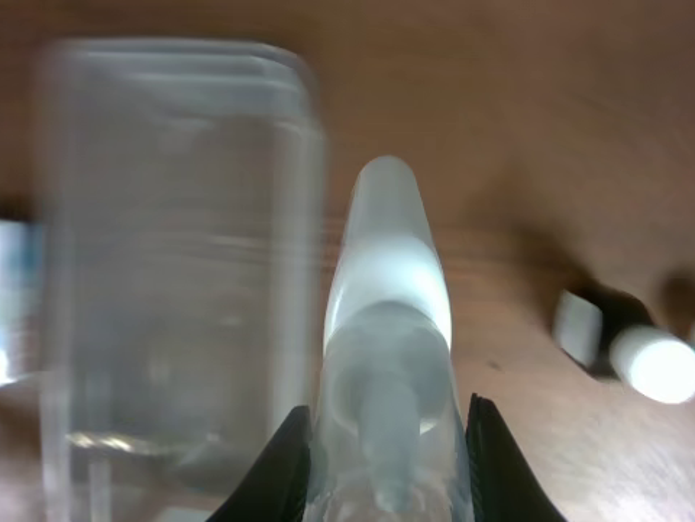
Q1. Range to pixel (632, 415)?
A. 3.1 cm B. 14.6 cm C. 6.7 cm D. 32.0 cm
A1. D

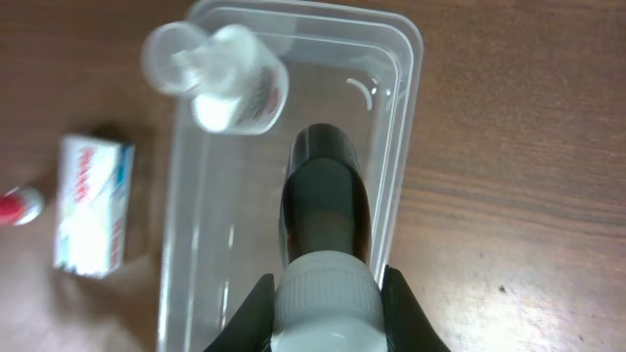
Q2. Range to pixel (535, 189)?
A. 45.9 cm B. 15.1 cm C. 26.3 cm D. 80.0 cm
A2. C

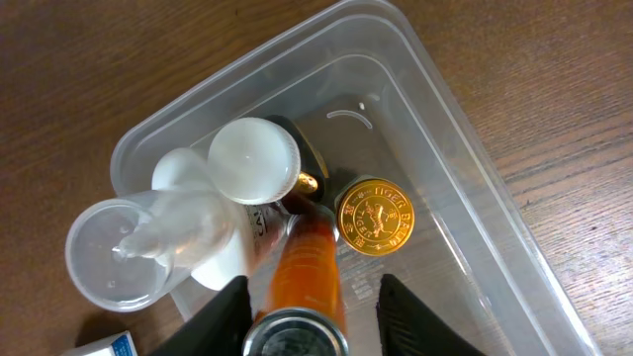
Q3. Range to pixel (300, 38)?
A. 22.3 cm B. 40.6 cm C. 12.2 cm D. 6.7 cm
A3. A

